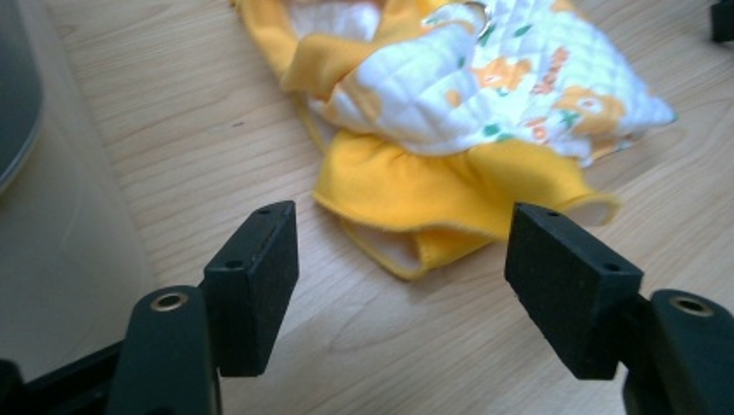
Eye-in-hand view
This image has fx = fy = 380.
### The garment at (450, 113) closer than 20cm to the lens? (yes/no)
yes

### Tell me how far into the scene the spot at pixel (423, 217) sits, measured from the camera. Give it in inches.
The depth is 4.9in.

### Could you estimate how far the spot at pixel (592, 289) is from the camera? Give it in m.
Somewhere near 0.066m.

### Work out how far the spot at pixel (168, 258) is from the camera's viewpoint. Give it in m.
About 0.131m.

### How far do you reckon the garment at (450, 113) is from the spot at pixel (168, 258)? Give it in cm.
I get 10.9cm.

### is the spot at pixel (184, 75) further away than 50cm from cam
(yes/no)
no

